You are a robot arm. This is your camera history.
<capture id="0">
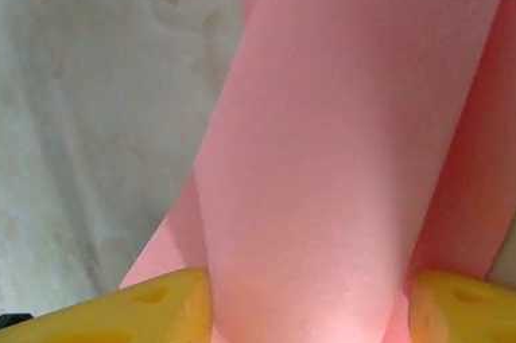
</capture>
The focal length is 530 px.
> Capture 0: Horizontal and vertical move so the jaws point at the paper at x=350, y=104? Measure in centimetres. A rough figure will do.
1 cm to the right; 3 cm up
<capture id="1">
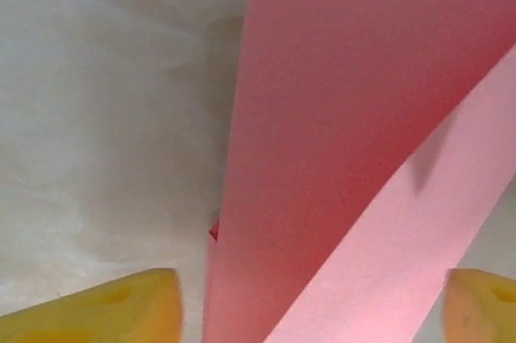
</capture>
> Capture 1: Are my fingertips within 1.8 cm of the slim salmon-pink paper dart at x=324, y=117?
nope
